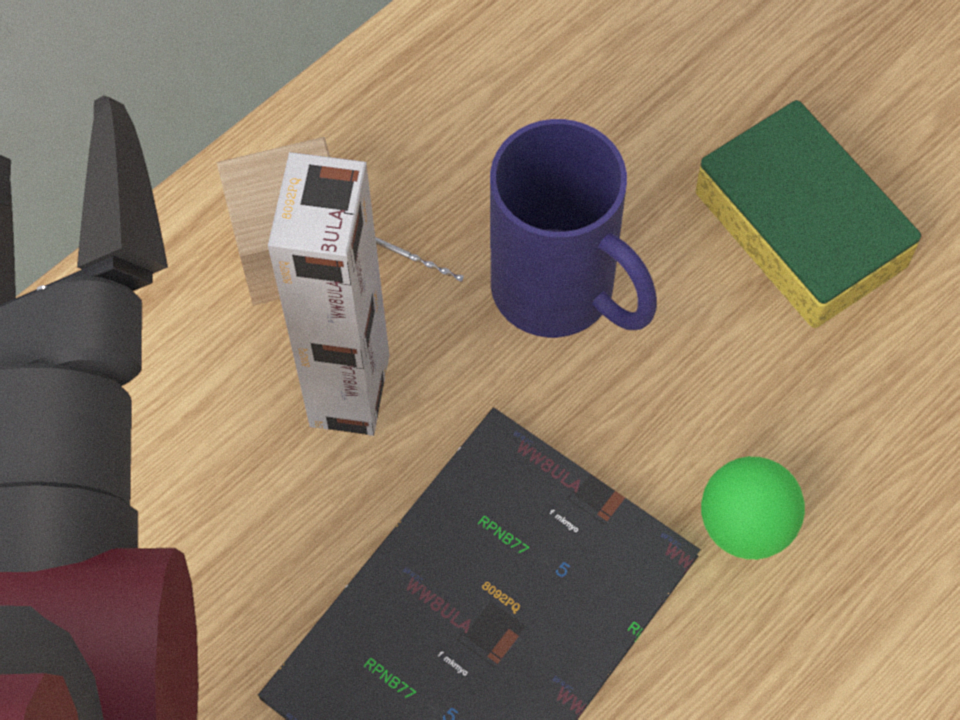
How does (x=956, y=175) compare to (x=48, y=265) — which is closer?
(x=956, y=175)

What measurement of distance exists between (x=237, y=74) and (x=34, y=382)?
1033 mm

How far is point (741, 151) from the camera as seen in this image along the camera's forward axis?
1.02 metres

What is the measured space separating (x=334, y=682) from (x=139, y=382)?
205mm

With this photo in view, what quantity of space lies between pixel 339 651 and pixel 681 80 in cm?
39.7

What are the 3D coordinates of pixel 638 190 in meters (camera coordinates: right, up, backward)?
(0.091, 0.097, -1.057)

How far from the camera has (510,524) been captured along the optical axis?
37.78 inches

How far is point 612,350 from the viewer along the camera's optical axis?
1014 mm

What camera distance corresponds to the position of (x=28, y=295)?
77.6 centimetres

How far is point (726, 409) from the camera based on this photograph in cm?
99.9

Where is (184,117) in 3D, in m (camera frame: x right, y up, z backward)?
(-0.275, 0.226, -1.722)

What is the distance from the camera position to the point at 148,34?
1588 millimetres

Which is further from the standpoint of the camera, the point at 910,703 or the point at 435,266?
the point at 435,266

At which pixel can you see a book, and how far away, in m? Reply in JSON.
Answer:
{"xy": [489, 595], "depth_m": 0.943}

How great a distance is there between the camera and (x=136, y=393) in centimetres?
100.5

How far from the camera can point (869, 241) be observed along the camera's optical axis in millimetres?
1000

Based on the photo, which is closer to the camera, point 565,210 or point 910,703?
point 910,703

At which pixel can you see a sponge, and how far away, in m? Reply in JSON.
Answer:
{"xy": [806, 213], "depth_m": 1.008}

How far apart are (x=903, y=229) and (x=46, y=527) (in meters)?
0.51
